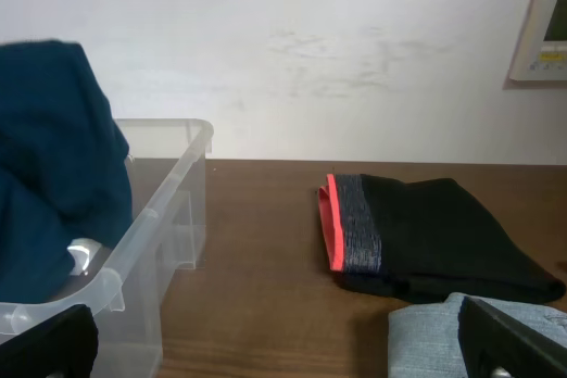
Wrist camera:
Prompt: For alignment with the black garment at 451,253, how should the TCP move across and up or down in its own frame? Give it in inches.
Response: right 7.4 in, then down 5.1 in

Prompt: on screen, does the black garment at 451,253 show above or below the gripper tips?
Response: above

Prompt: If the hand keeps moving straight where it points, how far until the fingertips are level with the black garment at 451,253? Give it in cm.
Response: 22.6 cm

